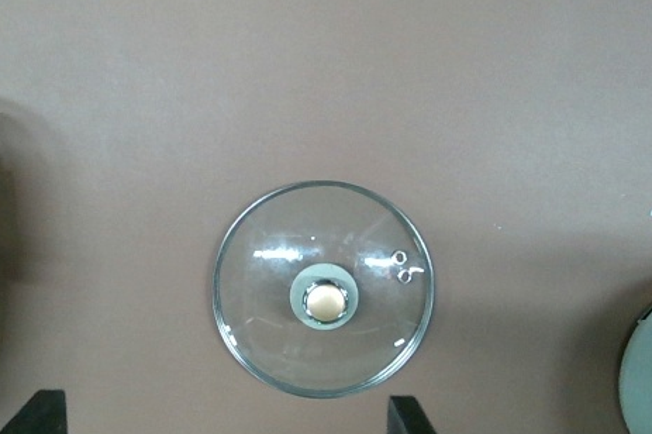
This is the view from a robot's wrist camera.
- claw tip to the lid at pixel (324,269) distance: 40.6 cm.
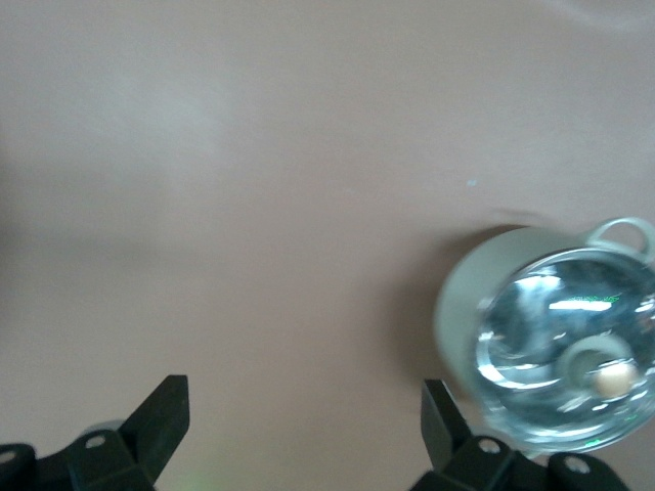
- claw tip to the lid distance: 41.7 cm.
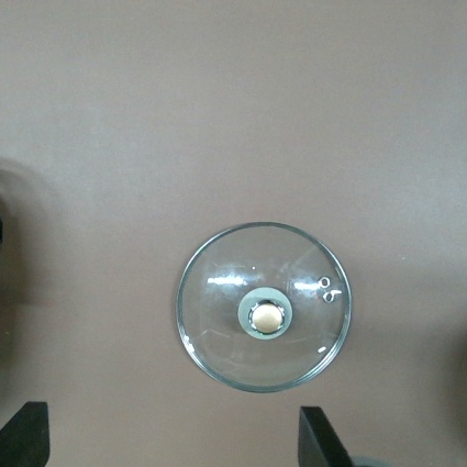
- claw tip to the lid at pixel (265,301) distance: 39.9 cm.
